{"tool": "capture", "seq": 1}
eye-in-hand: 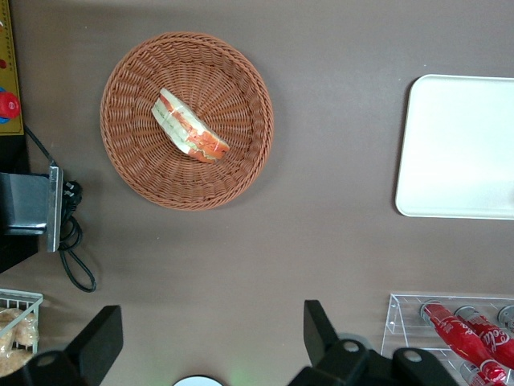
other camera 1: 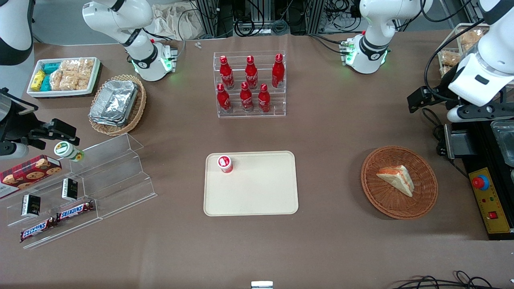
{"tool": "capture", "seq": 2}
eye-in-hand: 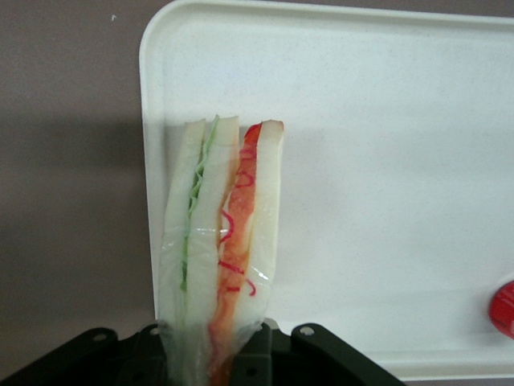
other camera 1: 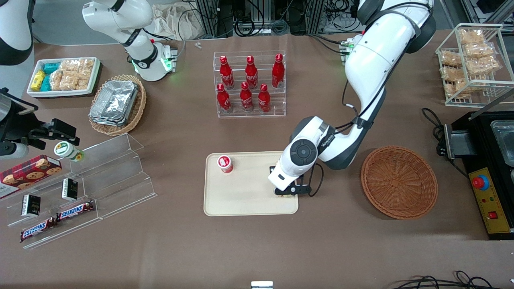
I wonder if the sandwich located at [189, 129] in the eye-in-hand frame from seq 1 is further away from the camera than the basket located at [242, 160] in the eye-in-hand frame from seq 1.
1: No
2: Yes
1
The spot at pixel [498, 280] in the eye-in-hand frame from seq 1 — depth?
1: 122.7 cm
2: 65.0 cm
2
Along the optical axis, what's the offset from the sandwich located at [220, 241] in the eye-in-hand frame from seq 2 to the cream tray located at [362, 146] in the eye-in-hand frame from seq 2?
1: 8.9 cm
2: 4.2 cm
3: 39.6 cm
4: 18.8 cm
1
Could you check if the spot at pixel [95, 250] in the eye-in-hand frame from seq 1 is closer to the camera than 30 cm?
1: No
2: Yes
1
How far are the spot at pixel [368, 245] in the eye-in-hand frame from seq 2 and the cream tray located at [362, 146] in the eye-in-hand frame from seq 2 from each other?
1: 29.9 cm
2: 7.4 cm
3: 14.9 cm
2
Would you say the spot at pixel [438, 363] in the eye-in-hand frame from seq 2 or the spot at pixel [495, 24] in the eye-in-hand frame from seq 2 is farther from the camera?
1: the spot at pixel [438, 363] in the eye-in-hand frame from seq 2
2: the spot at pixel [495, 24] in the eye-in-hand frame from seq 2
1
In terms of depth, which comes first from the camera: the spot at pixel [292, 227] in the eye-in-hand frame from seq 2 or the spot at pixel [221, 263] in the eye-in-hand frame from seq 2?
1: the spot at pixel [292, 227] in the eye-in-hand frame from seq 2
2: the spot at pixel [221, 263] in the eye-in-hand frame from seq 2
2
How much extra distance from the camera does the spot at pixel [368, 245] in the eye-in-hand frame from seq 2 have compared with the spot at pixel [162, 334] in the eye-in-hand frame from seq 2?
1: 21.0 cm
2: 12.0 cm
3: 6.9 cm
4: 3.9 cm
2
